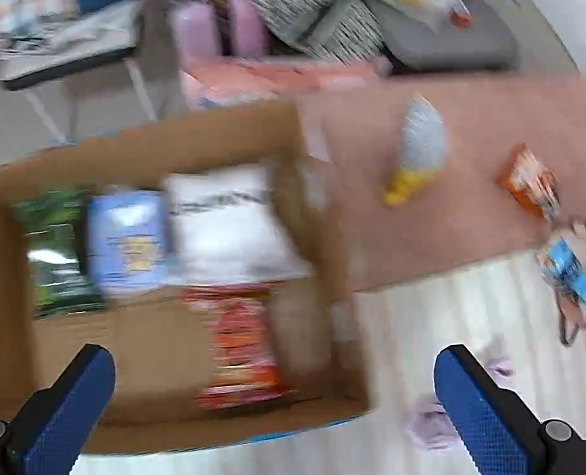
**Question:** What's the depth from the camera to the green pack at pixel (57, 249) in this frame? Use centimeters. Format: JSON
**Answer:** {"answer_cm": 31.5}

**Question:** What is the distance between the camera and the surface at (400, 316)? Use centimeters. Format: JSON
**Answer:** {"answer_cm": 36.3}

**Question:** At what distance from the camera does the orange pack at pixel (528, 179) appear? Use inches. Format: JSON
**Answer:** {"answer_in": 14.6}

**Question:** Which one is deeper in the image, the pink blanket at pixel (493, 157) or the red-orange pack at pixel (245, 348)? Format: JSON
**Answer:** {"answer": "pink blanket"}

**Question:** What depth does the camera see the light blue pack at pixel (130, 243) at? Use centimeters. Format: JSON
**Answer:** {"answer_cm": 34.1}

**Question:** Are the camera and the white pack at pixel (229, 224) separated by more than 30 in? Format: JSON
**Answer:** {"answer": false}

